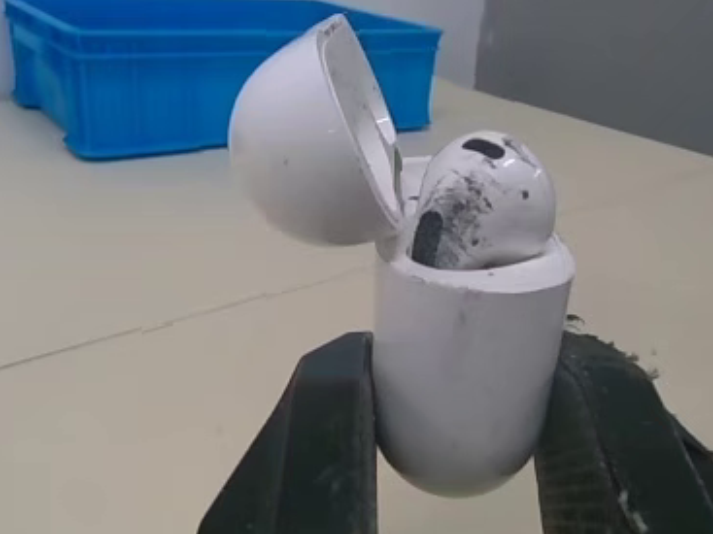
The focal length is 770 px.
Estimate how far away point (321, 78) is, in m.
0.070
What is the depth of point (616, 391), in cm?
7.5
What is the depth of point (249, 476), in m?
0.068
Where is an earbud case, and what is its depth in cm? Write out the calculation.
Pixel: (469, 352)
Edge pixels: (307, 32), (530, 455)
Size in pixels = sqrt((530 - 307)^2 + (455 - 32)^2) = 478 px
Physical size ≈ 4.9 cm
Distance = focal length * physical size / size in pixels = 770 * 4.9 / 478 = 7.9 cm
